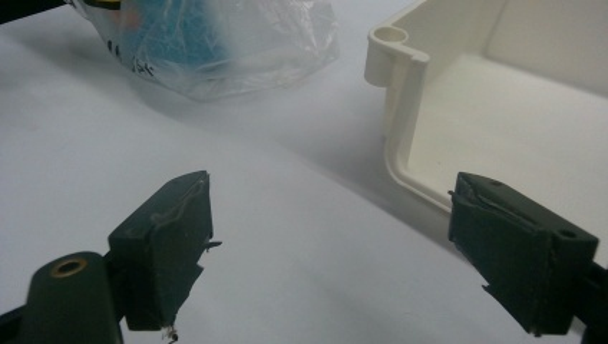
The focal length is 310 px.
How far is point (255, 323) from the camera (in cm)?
14.3
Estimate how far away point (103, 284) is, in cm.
5.6
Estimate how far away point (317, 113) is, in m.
0.239
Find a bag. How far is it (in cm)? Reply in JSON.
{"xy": [214, 43], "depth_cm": 24.0}
